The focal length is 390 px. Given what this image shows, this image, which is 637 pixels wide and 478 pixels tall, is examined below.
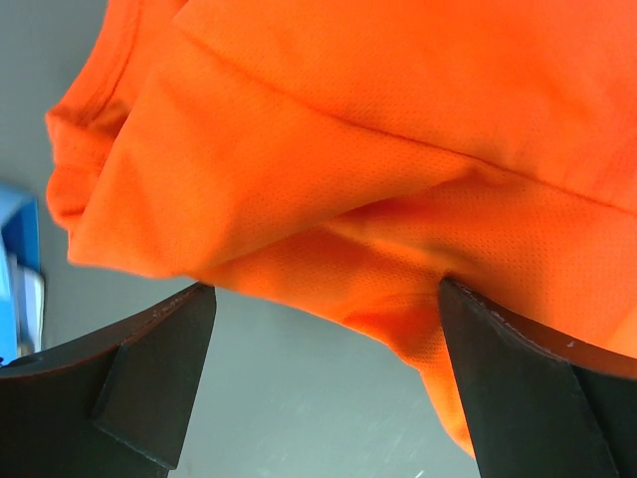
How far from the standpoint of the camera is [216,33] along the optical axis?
11.7 cm

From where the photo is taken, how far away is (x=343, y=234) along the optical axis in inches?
5.40

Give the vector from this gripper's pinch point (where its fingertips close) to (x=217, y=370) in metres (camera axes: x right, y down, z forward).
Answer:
(-0.053, 0.045, 0.040)

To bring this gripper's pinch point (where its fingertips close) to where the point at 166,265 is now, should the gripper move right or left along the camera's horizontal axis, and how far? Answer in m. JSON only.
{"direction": "left", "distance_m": 0.055}

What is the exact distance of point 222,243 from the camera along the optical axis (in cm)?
13.0

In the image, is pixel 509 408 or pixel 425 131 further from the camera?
pixel 425 131

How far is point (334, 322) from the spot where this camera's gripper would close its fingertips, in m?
0.02

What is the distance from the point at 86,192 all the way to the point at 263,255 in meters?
0.07

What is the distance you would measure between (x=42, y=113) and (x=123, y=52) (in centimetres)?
5.0

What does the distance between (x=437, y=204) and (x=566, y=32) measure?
60 millimetres

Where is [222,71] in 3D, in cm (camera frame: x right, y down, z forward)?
(-3.1, -5.2, 12.0)

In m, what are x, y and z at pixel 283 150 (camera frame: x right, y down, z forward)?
(-0.013, -0.028, 0.121)

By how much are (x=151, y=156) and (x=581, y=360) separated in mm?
129

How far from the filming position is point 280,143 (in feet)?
0.40

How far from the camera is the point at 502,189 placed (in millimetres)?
122

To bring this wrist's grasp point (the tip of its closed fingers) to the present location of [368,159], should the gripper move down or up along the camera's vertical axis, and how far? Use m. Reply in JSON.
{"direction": "up", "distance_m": 0.043}

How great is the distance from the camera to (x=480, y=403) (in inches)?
4.32

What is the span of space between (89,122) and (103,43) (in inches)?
1.10

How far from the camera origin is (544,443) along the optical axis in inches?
3.04

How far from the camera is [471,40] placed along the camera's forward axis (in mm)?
112

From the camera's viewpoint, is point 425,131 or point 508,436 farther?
point 425,131

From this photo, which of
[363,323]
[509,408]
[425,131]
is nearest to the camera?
[509,408]

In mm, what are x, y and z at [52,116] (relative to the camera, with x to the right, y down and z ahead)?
(-100, -45, 141)

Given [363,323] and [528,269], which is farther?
[363,323]

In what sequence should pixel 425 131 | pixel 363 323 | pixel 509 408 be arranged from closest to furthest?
pixel 509 408 → pixel 425 131 → pixel 363 323

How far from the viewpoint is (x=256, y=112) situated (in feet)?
0.40
